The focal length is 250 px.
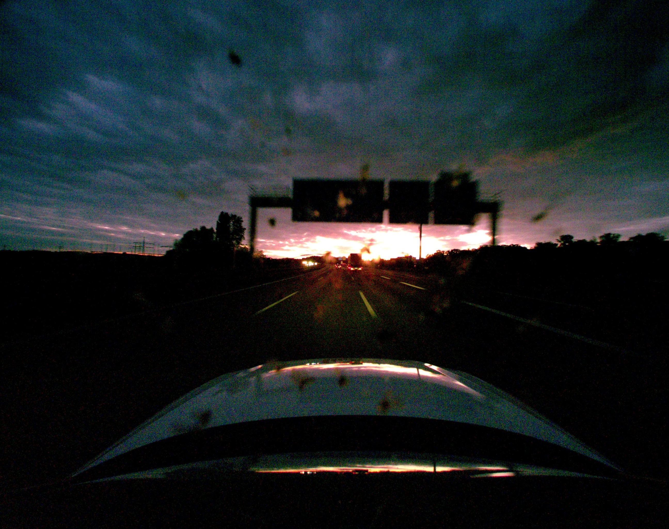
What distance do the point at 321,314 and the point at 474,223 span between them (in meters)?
21.6

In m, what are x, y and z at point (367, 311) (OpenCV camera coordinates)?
(0.92, 1.55, 8.16)

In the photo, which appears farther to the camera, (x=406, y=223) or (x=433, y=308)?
(x=406, y=223)

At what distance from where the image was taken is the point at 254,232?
1013 inches

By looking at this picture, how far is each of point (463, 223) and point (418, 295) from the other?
15.1m

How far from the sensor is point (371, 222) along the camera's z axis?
79.2ft

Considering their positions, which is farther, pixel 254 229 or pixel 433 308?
pixel 254 229

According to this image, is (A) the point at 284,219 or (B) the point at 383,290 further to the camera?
(A) the point at 284,219

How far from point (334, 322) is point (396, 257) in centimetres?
7283

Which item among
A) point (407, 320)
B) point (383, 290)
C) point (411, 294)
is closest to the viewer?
point (407, 320)

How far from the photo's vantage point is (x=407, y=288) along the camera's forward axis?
15294mm

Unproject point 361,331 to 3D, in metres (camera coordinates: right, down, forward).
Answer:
(0.52, 1.55, 5.73)

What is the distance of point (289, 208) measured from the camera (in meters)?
24.7

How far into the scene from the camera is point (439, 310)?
8.16m

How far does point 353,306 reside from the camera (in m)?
9.16

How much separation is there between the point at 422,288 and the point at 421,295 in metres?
3.94

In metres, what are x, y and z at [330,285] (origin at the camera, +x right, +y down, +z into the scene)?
(-0.63, 1.68, 18.65)

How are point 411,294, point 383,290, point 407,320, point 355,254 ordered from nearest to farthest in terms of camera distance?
1. point 407,320
2. point 411,294
3. point 383,290
4. point 355,254

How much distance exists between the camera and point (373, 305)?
9.21 metres

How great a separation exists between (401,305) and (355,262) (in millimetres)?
45151

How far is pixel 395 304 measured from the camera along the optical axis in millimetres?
9569

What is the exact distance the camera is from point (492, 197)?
2412 centimetres

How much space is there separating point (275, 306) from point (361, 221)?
16.7 m
